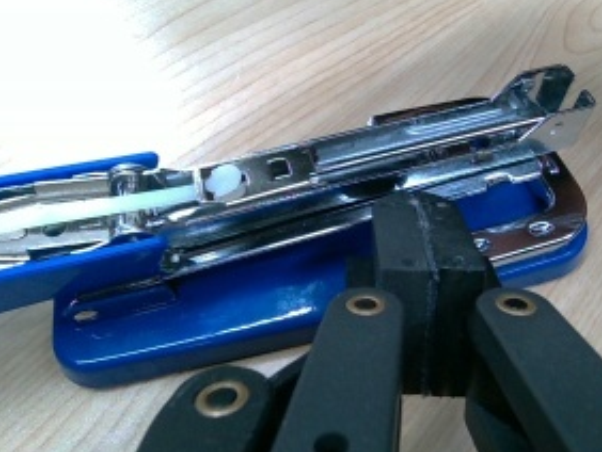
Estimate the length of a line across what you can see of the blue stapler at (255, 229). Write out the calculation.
True size ~ 4.3 cm
Opposite edges: (241, 157), (278, 346)
Size in pixels = sqrt((278 - 241)**2 + (346 - 157)**2) = 193 px
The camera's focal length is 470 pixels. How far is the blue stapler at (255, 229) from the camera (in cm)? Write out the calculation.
Distance = focal length * true size / size in pixels = 470 * 4.3 / 193 = 10.5 cm
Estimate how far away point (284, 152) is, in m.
0.102
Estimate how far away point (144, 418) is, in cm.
10.0
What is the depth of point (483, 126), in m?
0.108
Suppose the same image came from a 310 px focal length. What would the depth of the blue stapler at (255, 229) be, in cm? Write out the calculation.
Distance = focal length * true size / size in pixels = 310 * 4.3 / 193 = 6.9 cm
